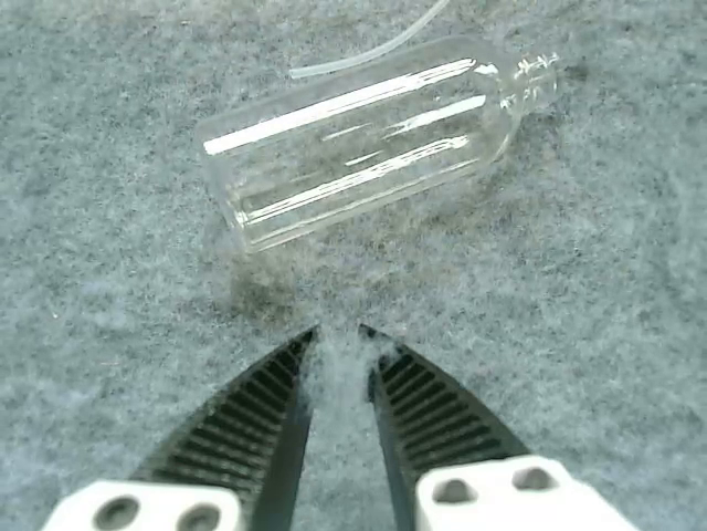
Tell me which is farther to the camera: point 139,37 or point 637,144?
point 139,37

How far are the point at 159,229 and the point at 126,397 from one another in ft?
0.183

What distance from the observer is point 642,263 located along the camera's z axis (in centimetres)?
16.1

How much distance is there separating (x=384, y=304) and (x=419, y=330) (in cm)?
1.4

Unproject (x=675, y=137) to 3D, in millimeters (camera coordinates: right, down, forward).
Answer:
(112, -44, 174)

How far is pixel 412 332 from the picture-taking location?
15.7 centimetres

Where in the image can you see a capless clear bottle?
(363, 138)

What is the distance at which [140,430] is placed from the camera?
0.496 ft

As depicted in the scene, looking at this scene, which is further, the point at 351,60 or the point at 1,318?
the point at 351,60

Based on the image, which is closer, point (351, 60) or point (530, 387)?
point (530, 387)

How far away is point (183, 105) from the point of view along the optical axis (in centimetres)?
18.6

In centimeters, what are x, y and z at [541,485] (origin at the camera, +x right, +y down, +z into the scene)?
(2.9, 3.4, 7.7)

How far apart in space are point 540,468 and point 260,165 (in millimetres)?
135

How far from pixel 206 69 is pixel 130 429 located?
5.15 inches

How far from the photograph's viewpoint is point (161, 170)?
0.178 metres

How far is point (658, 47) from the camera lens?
0.608ft

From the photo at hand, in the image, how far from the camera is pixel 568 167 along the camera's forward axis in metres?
0.172

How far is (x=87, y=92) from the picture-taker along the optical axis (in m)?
0.190
